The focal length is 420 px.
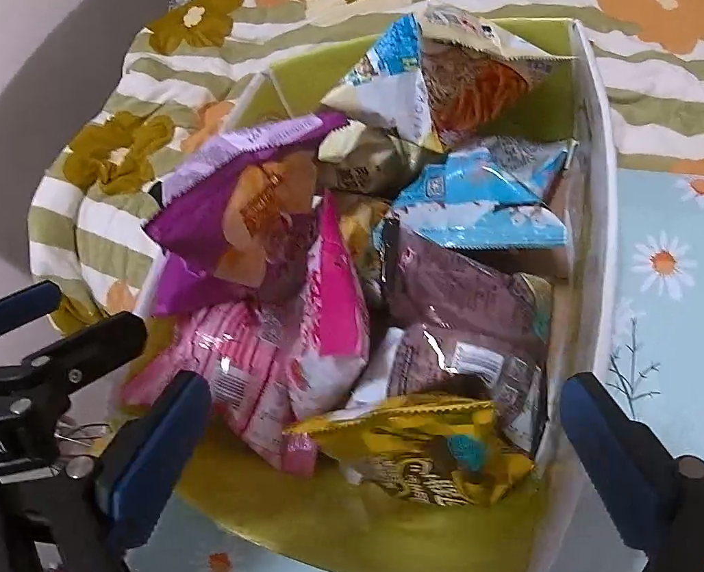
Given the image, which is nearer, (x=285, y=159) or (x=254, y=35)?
(x=285, y=159)

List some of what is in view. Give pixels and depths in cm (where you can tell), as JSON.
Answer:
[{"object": "yellow packet", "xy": [422, 443], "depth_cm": 16.2}, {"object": "box", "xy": [594, 230]}]

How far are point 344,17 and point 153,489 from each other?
1005 millimetres

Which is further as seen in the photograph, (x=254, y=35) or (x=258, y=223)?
(x=254, y=35)

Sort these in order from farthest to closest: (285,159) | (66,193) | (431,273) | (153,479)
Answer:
(66,193)
(285,159)
(431,273)
(153,479)

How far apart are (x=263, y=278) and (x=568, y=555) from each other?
24.9cm

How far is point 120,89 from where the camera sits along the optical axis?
0.92 meters

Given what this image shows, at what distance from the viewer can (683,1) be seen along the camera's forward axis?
1.611 ft

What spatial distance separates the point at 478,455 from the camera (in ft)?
0.52

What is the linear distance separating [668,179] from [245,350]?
0.35 m

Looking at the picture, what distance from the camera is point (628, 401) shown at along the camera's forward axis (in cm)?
22.3

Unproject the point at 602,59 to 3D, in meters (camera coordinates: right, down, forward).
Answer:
(0.419, -0.377, 0.538)

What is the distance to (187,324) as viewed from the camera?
23.0 cm

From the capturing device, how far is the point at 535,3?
2.123ft

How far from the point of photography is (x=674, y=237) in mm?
248

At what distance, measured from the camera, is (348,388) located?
179 mm

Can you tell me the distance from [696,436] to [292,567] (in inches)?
11.57

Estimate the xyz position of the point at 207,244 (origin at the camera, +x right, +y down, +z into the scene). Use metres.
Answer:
(-0.070, -0.019, 0.194)
